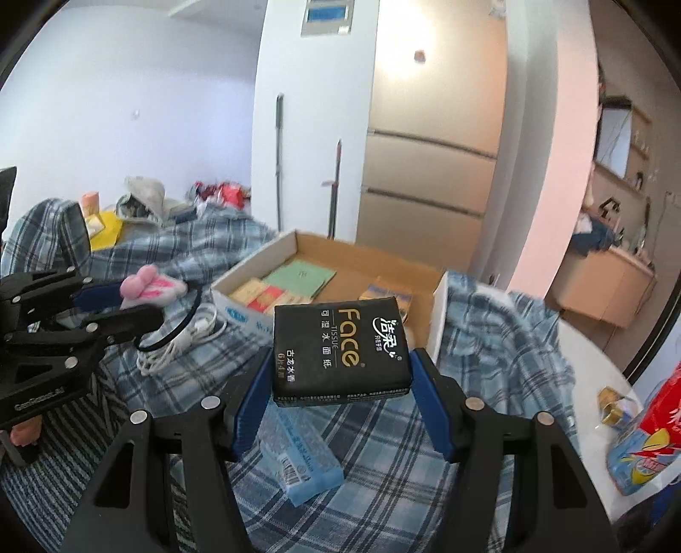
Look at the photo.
Operator: Quick one: depth of pixel (210, 303)?
Robot: Depth: 30 cm.
Operator: At what distance from the camera does the black tissue pack @ (340, 349) appear?
Robot: Its depth is about 11 cm.
Operator: depth from camera for pixel (384, 256)
Robot: The camera is 36 cm from pixel (384, 256).
Operator: Answer this for the image: the light blue tissue pack @ (298, 455) closer to the camera than pixel (209, 195)? (yes/no)
Robot: Yes.
Operator: How far does the camera sit from pixel (440, 385)?
Robot: Around 9 cm.
Operator: Is pixel (241, 103) in excess of 500 cm from the lens? (yes/no)
Robot: No.
Operator: Nearer to camera: pixel (208, 84), or pixel (506, 408)?
Robot: The closer one is pixel (506, 408).
Operator: The light blue tissue pack @ (298, 455) to the black tissue pack @ (340, 349), how far?
Robot: About 9 cm.
